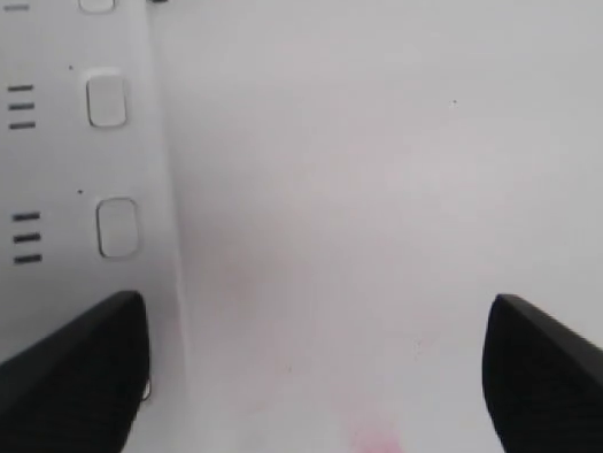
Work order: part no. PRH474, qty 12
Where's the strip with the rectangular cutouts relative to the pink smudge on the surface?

The strip is to the left of the pink smudge.

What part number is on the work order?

PRH474

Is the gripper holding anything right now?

No, nothing between the fingers

Tell me how far into the scene the strip @ (48, 160) sits, measured from the camera.

17.4 centimetres

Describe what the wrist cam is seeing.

Two dark gripper fingers are over a pale surface with pinkish smudges, and a white strip with rounded rectangular cutouts and short dark marks lies along the left side.

Report the depth value at the spot at (426, 232).

22.0 centimetres

Depth to the spot at (252, 427), please.

19.4 centimetres

